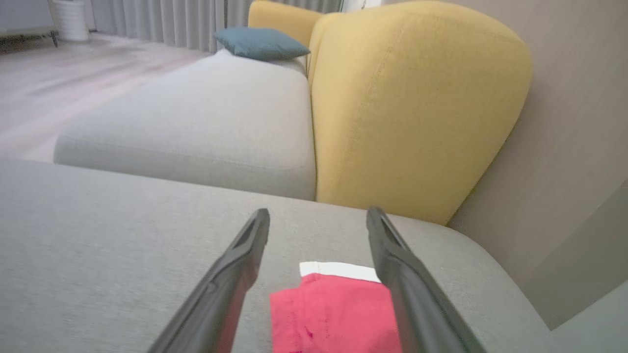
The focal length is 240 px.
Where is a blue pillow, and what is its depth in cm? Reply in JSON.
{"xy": [265, 44], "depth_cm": 138.0}
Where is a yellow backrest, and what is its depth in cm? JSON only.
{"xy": [422, 71], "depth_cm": 35.8}
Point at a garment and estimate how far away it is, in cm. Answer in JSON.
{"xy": [332, 315], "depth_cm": 18.4}
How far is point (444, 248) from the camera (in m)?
0.375
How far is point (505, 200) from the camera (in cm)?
44.2
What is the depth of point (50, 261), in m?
0.210
